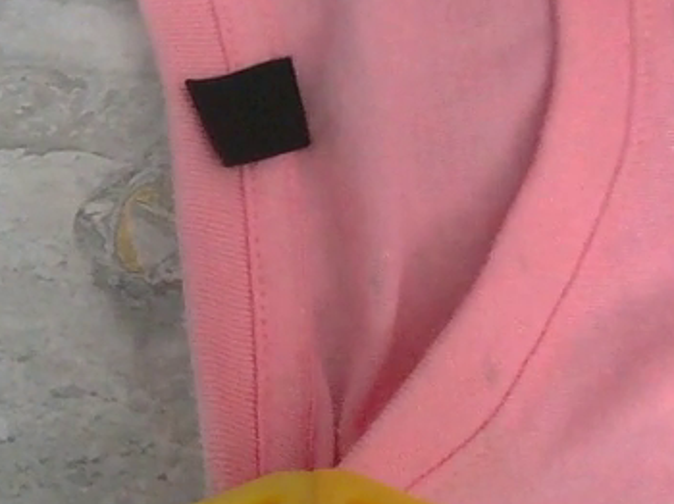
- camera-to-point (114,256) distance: 4.9 inches
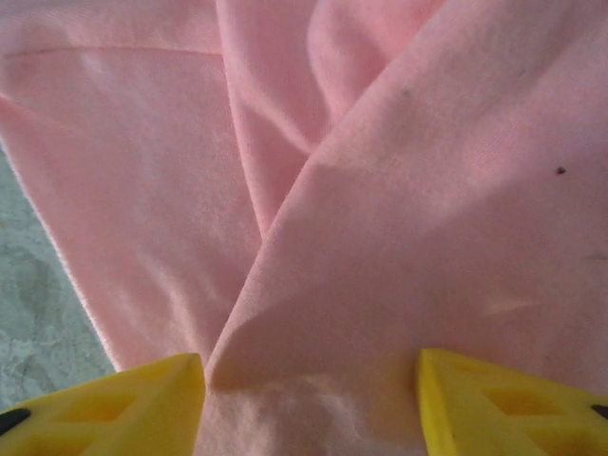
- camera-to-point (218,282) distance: 4.0 inches
